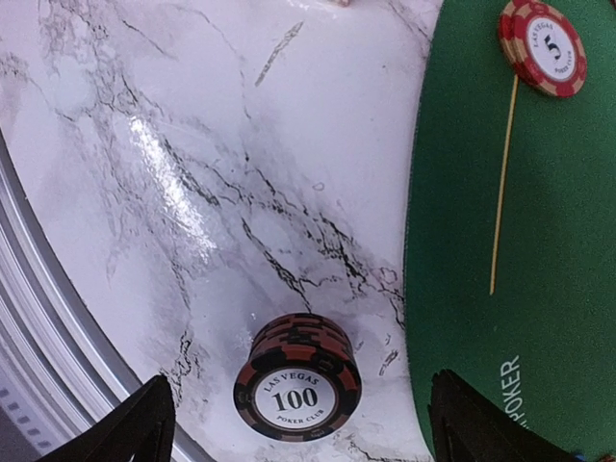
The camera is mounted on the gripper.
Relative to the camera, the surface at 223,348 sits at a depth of 4.8 inches.
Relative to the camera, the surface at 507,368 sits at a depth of 4.8 inches.
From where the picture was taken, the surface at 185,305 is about 4.7 inches away.
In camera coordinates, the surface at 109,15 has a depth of 3.9 inches.
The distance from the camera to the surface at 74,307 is 4.7 inches.
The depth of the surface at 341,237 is 4.5 inches.
